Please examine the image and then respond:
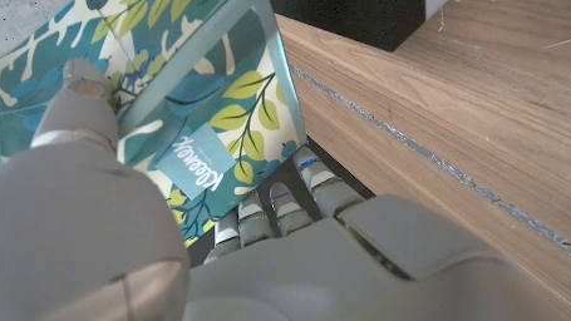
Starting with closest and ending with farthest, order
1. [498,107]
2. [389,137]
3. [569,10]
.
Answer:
[569,10], [498,107], [389,137]

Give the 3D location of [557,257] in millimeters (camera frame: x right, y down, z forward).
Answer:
(256, 86, 301)

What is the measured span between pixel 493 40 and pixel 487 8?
0.87 inches

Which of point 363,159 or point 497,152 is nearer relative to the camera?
point 497,152

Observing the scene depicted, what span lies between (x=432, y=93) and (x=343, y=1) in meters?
0.167

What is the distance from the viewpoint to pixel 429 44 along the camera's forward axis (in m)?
0.253

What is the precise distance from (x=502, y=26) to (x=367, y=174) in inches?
16.55

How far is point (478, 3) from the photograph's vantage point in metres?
0.201

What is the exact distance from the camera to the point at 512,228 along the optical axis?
32.9 centimetres

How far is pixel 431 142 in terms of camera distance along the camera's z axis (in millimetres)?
345

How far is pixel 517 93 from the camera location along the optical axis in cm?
22.2

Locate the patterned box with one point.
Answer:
(173, 89)

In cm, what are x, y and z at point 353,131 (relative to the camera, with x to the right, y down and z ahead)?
(11.4, -4.6, 50.9)

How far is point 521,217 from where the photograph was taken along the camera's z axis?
30.4 centimetres

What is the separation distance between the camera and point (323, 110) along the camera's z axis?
568mm

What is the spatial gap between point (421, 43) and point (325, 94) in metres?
0.249

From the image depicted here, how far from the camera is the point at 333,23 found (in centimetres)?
18.3

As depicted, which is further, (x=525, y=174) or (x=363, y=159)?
(x=363, y=159)
